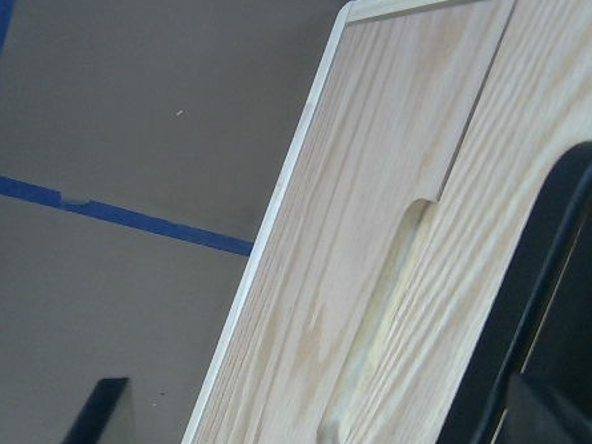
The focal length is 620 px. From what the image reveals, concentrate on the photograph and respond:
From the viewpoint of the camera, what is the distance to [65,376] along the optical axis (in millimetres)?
377

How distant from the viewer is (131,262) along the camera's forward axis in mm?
379

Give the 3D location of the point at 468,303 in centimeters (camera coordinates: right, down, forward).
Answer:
(6.3, 3.0, 22.8)

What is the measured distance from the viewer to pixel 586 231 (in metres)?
0.166

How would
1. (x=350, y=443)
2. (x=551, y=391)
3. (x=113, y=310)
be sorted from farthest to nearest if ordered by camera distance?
(x=113, y=310) > (x=350, y=443) > (x=551, y=391)

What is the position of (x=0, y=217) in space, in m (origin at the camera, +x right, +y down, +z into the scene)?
(-0.166, -0.003, 0.344)

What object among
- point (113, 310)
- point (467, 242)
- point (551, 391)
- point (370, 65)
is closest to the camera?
point (551, 391)

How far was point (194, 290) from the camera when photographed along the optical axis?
1.311 feet

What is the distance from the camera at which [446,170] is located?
0.859 feet

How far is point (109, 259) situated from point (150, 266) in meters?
0.026

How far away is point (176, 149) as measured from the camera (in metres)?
0.376

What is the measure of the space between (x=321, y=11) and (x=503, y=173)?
0.209 meters

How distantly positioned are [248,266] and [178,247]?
48mm

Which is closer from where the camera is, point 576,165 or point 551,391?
point 551,391

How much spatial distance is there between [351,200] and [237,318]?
0.415ft

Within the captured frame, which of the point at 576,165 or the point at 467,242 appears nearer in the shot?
the point at 576,165

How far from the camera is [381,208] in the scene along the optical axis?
11.61 inches

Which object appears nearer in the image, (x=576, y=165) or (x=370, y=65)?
(x=576, y=165)

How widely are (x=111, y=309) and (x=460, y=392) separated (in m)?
0.261

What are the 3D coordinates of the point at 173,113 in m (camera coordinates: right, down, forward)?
(-0.073, -0.065, 0.372)

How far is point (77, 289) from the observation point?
1.211 ft

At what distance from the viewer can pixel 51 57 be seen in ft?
1.112

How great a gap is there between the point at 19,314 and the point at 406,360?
23.4cm
